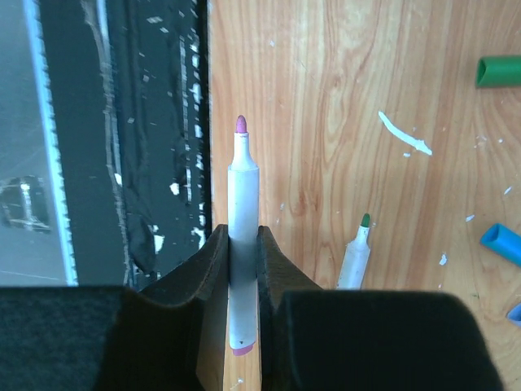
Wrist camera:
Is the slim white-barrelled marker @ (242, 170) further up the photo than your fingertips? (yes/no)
yes
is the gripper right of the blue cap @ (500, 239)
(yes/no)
no
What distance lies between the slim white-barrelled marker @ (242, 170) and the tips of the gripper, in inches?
approx 1.6 in
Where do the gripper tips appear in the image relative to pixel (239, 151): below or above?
below
